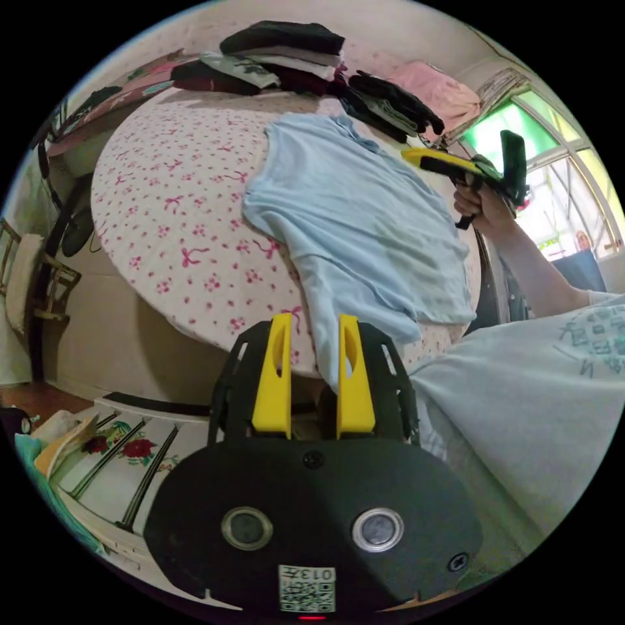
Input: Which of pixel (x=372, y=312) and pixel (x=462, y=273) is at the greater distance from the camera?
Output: Of pixel (x=372, y=312) and pixel (x=462, y=273), the one with the larger depth is pixel (x=462, y=273).
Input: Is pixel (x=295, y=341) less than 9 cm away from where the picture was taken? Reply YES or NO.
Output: NO.
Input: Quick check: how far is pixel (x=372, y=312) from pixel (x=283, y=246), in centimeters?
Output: distance from pixel (x=372, y=312) to pixel (x=283, y=246) is roughly 15.6 cm
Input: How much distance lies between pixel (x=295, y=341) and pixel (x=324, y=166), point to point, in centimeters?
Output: The real-world distance between pixel (x=295, y=341) and pixel (x=324, y=166) is approximately 32.8 cm.
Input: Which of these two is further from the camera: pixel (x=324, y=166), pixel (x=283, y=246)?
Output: Between pixel (x=324, y=166) and pixel (x=283, y=246), the one lying at greater depth is pixel (x=324, y=166).
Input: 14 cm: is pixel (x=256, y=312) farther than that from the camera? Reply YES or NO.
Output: YES.
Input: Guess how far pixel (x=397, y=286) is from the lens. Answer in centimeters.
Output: Pixel (x=397, y=286) sits 29.6 cm from the camera.
